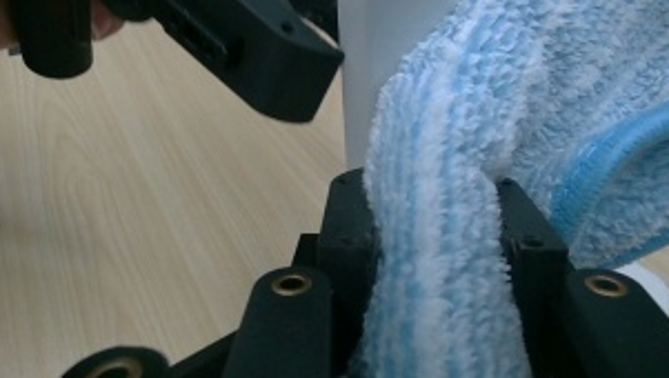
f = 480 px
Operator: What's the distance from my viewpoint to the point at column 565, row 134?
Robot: 9 cm
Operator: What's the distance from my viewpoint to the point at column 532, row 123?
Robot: 9 cm
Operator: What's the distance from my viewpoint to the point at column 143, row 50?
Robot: 42 cm
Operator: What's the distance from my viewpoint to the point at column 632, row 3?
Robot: 9 cm
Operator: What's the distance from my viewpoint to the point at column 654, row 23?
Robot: 9 cm
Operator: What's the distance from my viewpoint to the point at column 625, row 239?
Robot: 11 cm
